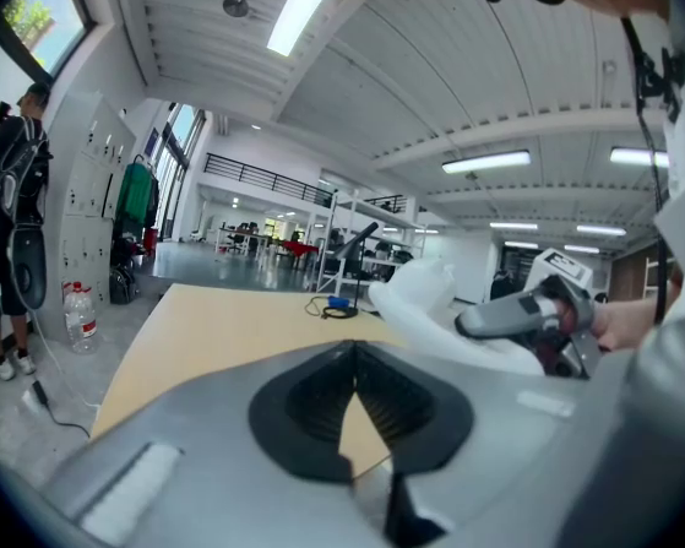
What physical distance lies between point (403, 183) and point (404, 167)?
446mm

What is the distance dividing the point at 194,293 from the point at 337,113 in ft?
7.570

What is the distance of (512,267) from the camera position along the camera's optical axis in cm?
440.8

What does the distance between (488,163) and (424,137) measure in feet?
2.797

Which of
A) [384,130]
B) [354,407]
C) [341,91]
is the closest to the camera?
[354,407]

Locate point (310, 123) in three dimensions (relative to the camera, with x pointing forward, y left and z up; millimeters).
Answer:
(1949, 443, 1971)

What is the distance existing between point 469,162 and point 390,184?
1.655 meters

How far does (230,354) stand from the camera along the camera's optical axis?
424 millimetres

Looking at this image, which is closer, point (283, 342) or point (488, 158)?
point (283, 342)

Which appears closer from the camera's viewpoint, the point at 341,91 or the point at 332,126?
the point at 341,91

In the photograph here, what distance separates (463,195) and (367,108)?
2.566 metres

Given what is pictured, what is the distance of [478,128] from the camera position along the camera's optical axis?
1.292 meters

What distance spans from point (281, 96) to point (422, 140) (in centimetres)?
176.8

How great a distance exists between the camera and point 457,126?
1446mm

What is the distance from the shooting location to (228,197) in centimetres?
490.4

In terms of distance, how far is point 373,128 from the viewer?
188.2 centimetres

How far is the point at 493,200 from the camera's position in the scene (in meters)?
2.799

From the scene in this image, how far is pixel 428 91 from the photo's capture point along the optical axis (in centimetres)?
111.5

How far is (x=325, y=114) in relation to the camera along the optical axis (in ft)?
5.748

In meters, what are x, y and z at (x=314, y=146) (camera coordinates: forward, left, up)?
(2.238, 0.418, 1.797)

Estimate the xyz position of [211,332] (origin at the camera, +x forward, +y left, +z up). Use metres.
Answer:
(0.481, 0.388, -0.182)

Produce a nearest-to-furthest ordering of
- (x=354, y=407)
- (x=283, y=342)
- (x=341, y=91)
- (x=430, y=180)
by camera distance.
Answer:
1. (x=354, y=407)
2. (x=283, y=342)
3. (x=341, y=91)
4. (x=430, y=180)

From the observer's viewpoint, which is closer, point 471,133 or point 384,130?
point 471,133
